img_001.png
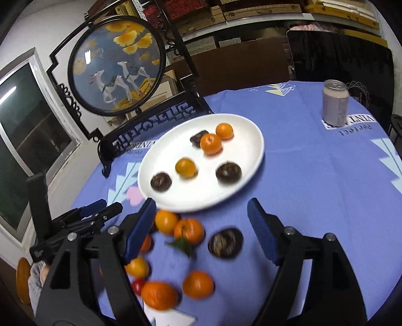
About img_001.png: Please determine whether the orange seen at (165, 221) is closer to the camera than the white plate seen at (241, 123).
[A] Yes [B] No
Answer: A
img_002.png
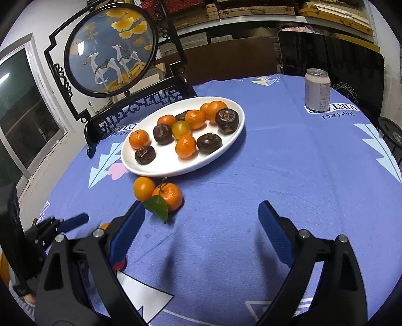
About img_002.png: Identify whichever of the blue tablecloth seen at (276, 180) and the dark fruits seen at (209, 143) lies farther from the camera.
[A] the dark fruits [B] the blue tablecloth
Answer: A
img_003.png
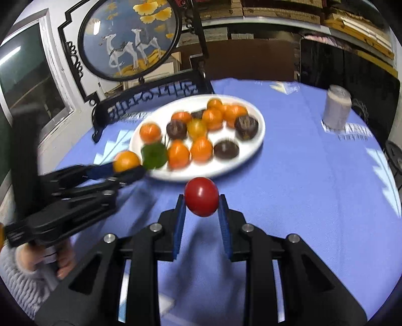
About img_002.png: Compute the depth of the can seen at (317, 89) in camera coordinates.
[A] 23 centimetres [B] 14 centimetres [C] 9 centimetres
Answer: A
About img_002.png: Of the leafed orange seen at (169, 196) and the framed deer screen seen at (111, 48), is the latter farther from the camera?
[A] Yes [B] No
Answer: A
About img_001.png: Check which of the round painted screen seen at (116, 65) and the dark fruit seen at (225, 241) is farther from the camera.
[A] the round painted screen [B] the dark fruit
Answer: A
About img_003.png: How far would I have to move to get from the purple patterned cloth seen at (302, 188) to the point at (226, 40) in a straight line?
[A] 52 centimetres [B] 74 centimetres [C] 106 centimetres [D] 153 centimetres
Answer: C
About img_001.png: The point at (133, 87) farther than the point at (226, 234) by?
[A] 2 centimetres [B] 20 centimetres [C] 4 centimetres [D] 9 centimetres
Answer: B
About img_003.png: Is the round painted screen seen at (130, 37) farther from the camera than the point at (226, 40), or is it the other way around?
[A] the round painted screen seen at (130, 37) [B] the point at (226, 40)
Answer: B
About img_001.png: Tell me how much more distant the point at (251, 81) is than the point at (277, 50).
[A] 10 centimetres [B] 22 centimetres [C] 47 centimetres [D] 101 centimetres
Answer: B
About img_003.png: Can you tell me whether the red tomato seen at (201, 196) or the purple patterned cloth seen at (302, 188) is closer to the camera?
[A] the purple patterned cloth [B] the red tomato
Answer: B
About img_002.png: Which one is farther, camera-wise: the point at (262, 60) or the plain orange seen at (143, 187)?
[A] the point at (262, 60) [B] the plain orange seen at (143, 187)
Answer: A
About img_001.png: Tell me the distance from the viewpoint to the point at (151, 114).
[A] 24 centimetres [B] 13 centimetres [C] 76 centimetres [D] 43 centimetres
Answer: D
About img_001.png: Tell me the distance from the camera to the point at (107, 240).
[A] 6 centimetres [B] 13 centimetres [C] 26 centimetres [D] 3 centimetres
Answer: A
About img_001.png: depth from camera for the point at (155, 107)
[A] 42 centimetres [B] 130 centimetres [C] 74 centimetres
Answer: A
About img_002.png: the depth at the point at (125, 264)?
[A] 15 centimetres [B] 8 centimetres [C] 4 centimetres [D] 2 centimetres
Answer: A
